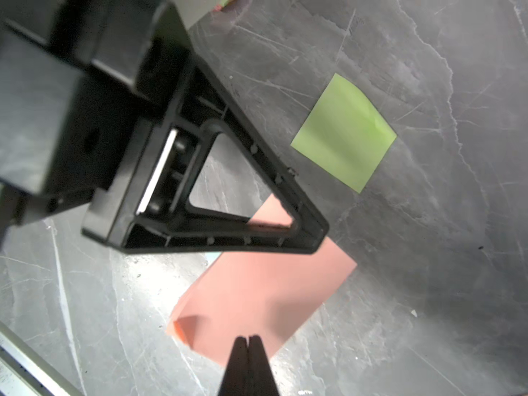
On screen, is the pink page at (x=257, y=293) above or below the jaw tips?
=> Above.
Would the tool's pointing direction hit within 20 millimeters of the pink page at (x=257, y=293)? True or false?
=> True.
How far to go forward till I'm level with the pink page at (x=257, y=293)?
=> 2.1 centimeters.
